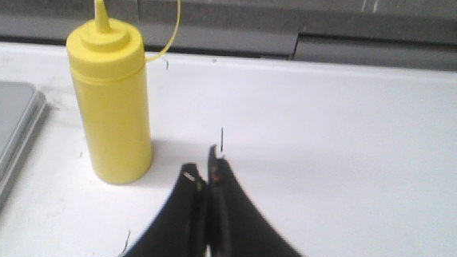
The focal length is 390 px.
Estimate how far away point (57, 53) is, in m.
0.570
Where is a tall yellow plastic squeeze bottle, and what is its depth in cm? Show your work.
Pixel: (104, 48)
Endpoints: (77, 96), (145, 83)
Size in pixels = √((145 − 77)² + (96 − 83)²) = 69 px
True size ≈ 5.7 cm
Depth = focal length × true size / size in pixels = 390 × 5.7 / 69 = 32.2 cm
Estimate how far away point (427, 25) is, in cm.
51.1
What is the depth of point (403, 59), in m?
0.570
